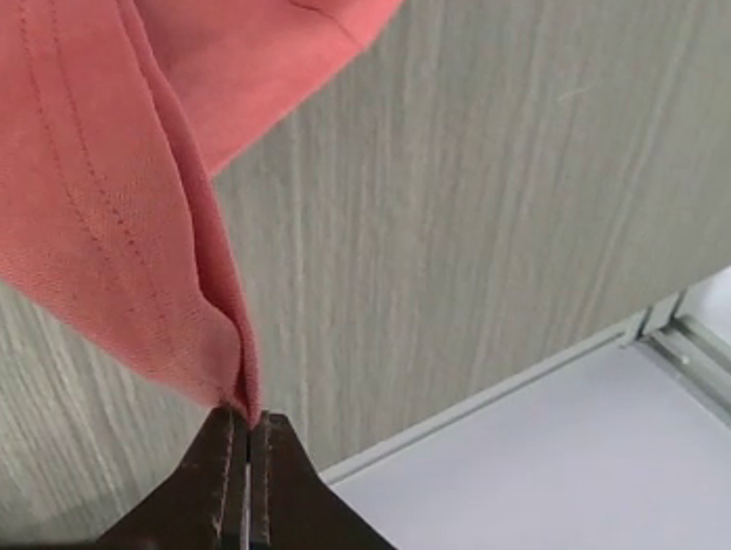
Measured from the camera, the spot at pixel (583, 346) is 54.6 cm away.
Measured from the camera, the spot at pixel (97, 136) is 15.9 cm away.
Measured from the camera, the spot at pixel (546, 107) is 32.0 cm away.
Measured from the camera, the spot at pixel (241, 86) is 20.5 cm away.
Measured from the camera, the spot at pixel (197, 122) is 20.4 cm away.
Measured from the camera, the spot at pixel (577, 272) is 41.7 cm away.
